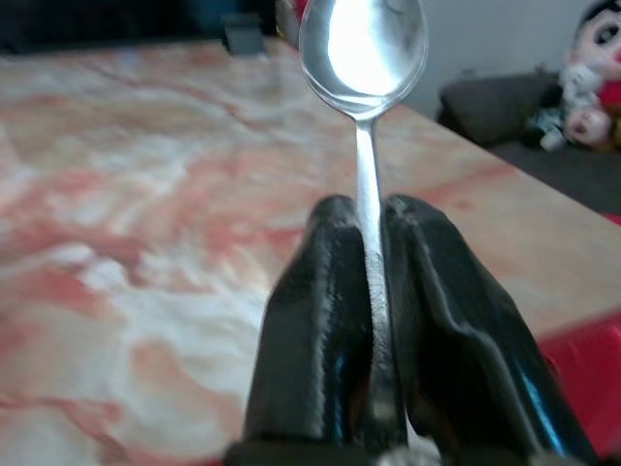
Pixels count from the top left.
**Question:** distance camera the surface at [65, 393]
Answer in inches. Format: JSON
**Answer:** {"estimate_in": 6.5}

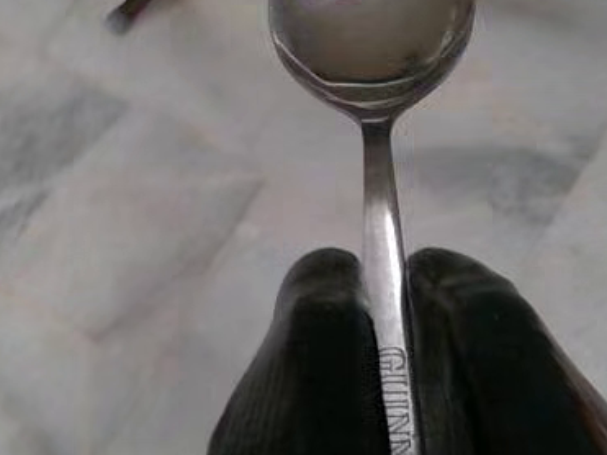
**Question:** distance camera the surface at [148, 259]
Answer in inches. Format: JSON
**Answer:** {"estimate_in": 27.8}

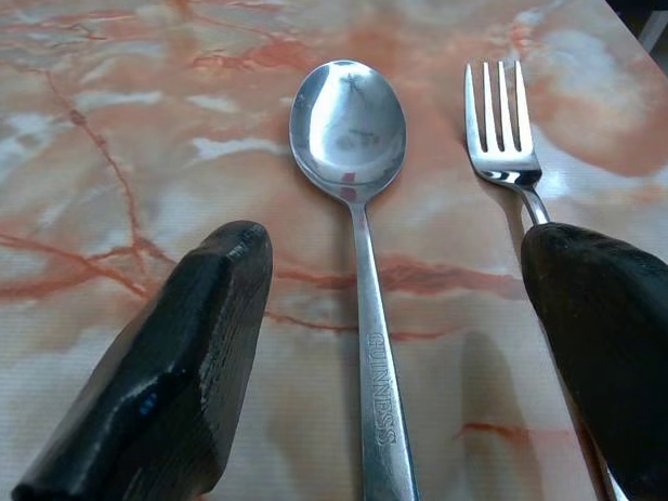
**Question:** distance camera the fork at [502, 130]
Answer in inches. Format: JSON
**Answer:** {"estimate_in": 6.1}

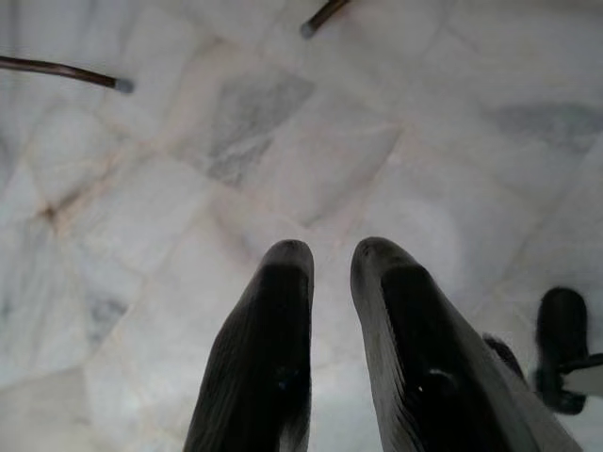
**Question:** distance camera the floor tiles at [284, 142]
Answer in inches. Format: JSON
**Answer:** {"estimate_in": 28.7}

